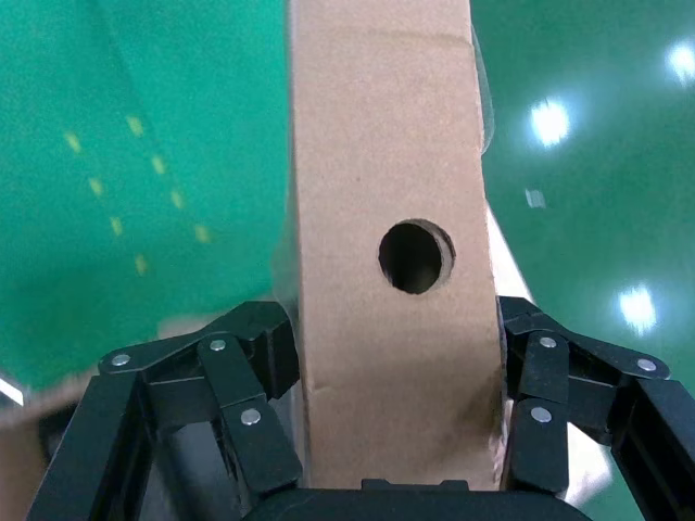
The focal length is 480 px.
how much deeper in the frame is the point at (595,70) than the point at (67,66)
Use m. Leave out the unit.
Answer:
0.142
how much deeper in the frame is the point at (605,141) than the point at (227,272)
Use m. Leave out the unit.
Answer:
0.121
how much deeper in the frame is the point at (588,250) than the point at (105,290)
Use m. Leave out the unit.
Answer:
0.122
what depth is the point at (532,343) at
Use m. Leave out the unit.
Answer:
0.113
How long would a straight line from the point at (605,141) to the point at (588,250) be, in m? Leave out the unit.
Answer:
0.179
